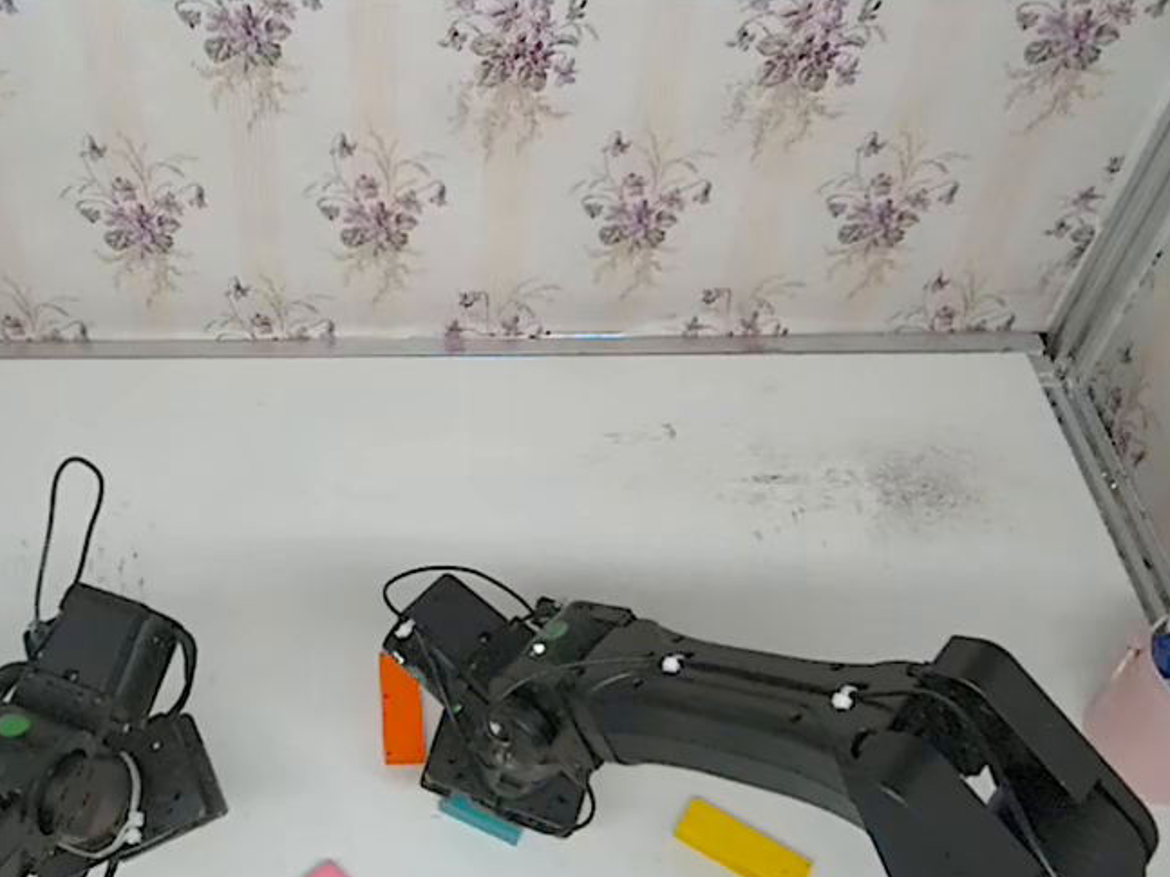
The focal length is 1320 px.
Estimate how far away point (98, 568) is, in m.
1.074
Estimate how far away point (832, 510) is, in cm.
111.9
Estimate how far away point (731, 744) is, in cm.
59.7
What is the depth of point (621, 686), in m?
0.646
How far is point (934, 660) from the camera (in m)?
0.549
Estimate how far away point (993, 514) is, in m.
1.115
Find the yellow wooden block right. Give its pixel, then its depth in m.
(711, 832), 0.910 m
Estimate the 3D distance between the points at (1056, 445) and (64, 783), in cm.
94.7
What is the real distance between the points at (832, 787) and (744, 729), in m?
0.048
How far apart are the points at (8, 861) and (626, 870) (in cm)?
48.7
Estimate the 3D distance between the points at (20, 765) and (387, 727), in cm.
42.6
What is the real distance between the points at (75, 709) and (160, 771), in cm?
12.5
